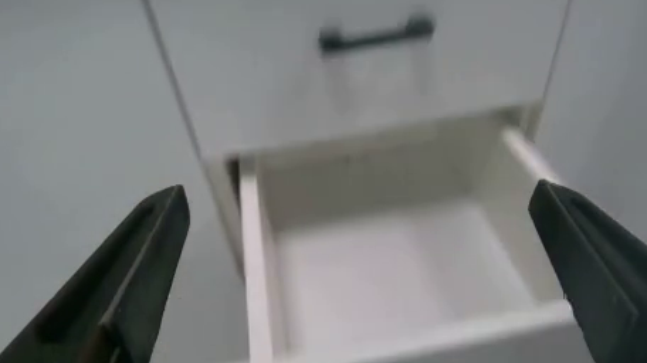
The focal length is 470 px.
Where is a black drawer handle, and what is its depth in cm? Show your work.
Position in the image: (419, 27)
Endpoints: (320, 42), (435, 25)
Size in pixels = √((435 − 320)² + (42 − 25)²) = 116 px
Real size ≈ 11.0 cm
Distance from the camera = focal length × real size ÷ size in pixels = 470 × 11.0 ÷ 116 = 44.6 cm
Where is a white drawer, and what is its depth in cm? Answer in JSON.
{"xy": [409, 312], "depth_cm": 55.5}
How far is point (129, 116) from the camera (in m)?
0.45
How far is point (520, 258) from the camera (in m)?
0.56
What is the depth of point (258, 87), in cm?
45.4
